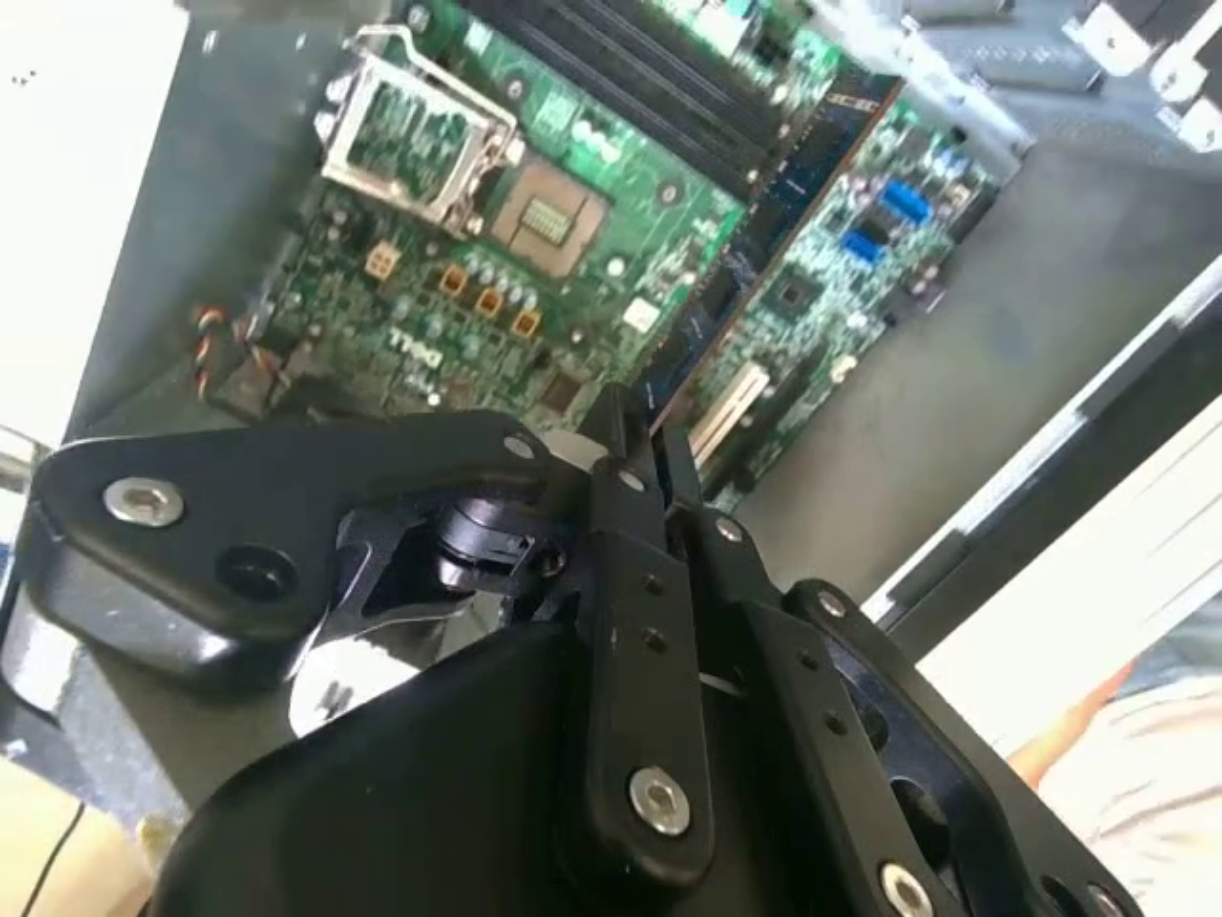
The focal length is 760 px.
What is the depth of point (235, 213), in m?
0.261
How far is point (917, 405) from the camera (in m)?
0.311
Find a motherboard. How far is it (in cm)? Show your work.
Position in the image: (545, 170)
Opposite edges: (320, 173), (940, 285)
Apparent span = √((940 − 320)² + (285 − 173)²) = 630 px
Real span ≈ 26.7 cm
Depth = focal length × real span ÷ apparent span = 760 × 26.7 ÷ 630 = 32.2 cm
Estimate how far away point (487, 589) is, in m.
0.111
